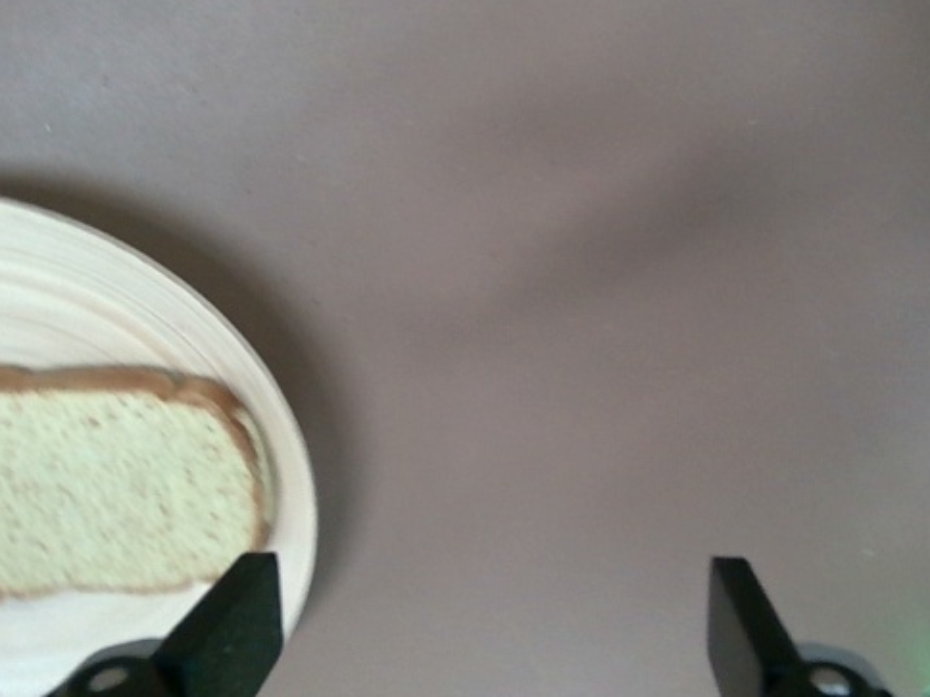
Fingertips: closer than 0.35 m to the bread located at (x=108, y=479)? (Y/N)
Y
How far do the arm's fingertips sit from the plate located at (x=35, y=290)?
26.0 cm
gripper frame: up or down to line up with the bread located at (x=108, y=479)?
down
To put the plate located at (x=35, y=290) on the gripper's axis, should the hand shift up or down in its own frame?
up
